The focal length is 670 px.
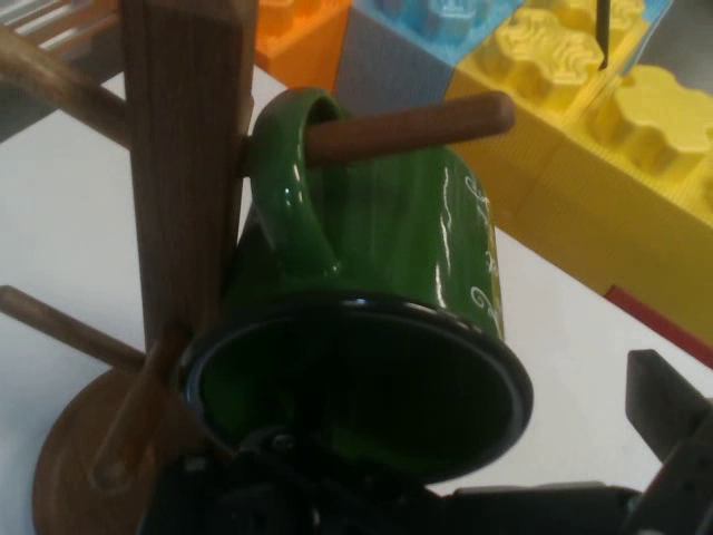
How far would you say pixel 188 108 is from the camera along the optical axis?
138 millimetres

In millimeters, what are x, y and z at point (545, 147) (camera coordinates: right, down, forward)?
(231, -147, 834)

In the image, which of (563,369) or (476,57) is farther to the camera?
(476,57)

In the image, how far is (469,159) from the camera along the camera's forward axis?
0.913m

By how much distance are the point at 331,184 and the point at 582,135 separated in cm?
71.1

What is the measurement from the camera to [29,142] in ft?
1.593

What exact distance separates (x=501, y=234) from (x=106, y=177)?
0.299 meters

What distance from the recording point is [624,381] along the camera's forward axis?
0.477m

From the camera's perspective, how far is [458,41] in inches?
34.75

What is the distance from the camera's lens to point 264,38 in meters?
0.846

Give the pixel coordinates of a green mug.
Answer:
[389, 280]

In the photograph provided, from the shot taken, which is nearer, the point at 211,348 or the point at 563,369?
the point at 211,348

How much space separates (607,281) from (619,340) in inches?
15.90

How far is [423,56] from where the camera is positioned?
88.0cm

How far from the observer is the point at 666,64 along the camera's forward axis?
210.2 cm

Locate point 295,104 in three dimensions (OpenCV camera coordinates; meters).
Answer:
(-0.015, -0.039, 0.161)

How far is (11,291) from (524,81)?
723 millimetres

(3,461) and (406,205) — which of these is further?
(3,461)
